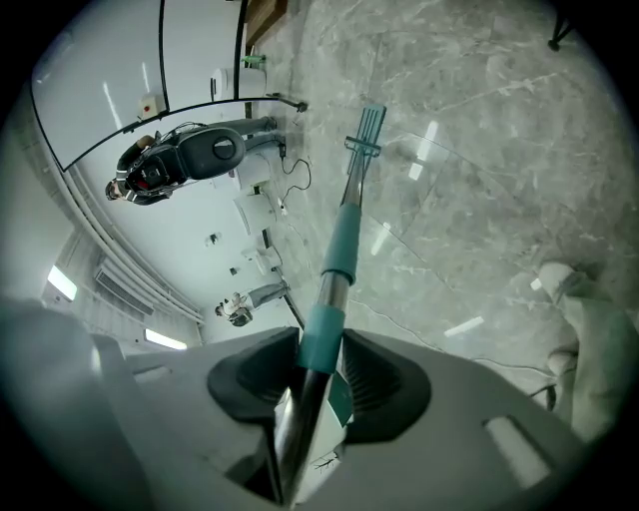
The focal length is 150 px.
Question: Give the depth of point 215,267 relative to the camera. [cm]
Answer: Close to 268.3 cm.

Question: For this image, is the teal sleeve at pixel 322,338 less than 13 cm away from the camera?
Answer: yep

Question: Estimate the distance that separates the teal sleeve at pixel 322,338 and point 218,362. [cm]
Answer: approx 6.7 cm

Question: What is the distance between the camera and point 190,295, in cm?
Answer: 277.4 cm.

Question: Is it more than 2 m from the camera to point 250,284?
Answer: yep

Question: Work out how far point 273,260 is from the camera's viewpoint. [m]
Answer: It's roughly 2.666 m from the lens.

